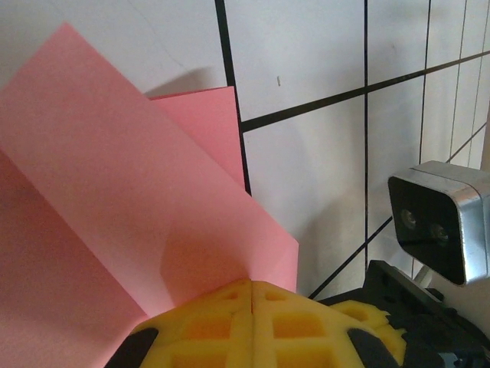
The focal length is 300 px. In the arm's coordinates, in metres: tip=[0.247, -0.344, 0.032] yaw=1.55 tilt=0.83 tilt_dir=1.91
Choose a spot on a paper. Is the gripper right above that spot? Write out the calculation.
Paper: at (172, 226)
Spot straight below the gripper: (205, 273)
Error right in the image ≈ -0.018 m
Error up in the image ≈ 0.024 m
Image right, in the arm's axes = (cos(yaw), sin(yaw)) = (cos(1.55), sin(1.55)) = (0.021, 1.000)
Image up, in the arm's axes = (-sin(yaw), cos(yaw)) = (-1.000, 0.021)
Move = error right × image right + error up × image up = -0.018 × (0.021, 1.000) + 0.024 × (-1.000, 0.021) = (-0.024, -0.017) m
Goal = tip + move = (0.247, -0.344) + (-0.024, -0.017) = (0.223, -0.361) m
Distance to move = √((-0.024)² + (-0.017)²) = 0.029 m
Lined up (within 0.02 m)? 0.029 ≥ 0.02, so no
